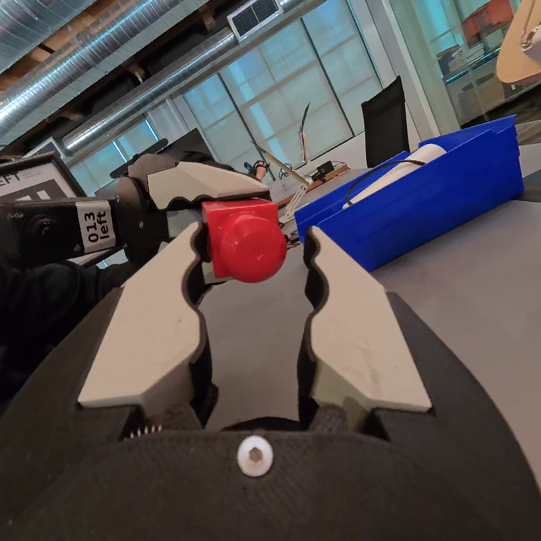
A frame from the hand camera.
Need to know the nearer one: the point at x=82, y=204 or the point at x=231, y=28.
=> The point at x=82, y=204
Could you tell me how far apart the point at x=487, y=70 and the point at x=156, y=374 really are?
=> Approximately 5.77 meters
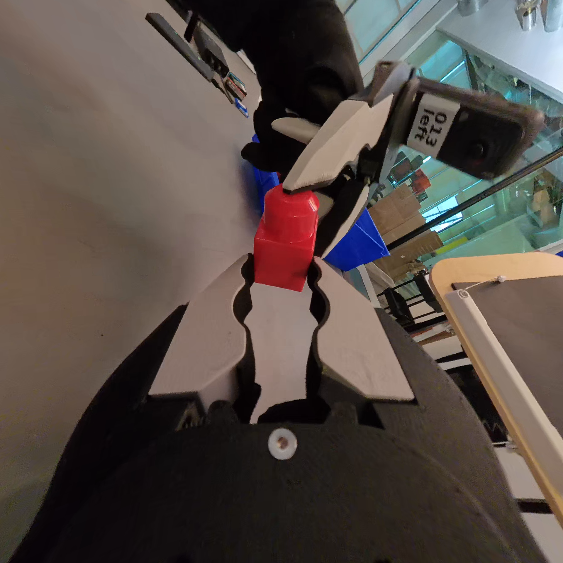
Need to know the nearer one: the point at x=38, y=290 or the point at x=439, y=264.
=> The point at x=38, y=290
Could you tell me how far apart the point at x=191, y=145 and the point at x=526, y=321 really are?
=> Approximately 0.51 meters
